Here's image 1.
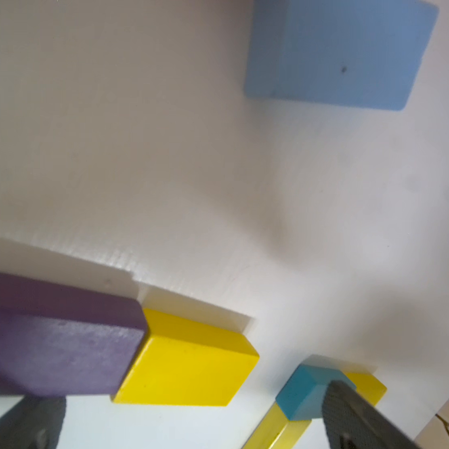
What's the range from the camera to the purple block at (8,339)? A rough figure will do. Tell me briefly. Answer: Around 7 centimeters.
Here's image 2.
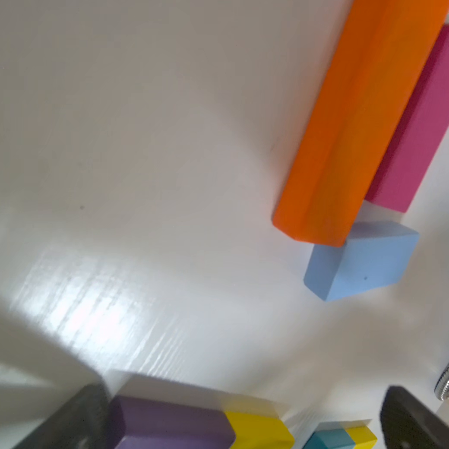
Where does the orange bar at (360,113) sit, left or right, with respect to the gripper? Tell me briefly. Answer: Right for the orange bar at (360,113).
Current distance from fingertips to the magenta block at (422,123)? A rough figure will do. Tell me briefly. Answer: About 11 centimeters from the magenta block at (422,123).
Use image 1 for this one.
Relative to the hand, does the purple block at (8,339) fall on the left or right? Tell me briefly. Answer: Left, I think.
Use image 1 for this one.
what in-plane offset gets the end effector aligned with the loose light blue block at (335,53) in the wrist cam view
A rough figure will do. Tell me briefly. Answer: Slide 4 centimeters right and 10 centimeters up.
